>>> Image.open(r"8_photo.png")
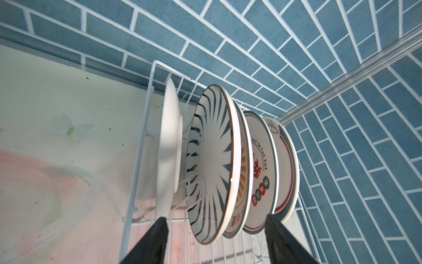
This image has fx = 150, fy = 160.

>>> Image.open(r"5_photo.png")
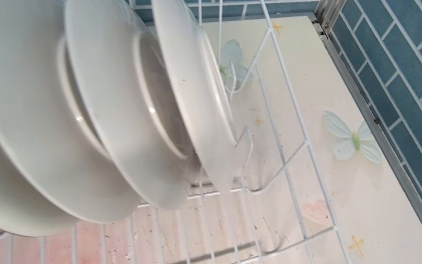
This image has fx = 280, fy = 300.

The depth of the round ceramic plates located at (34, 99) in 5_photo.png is 21 cm.
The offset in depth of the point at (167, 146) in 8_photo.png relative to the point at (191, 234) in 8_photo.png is -13 cm.
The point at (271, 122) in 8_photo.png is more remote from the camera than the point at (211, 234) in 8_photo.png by 11 cm.
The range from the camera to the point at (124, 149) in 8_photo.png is 26 cm.
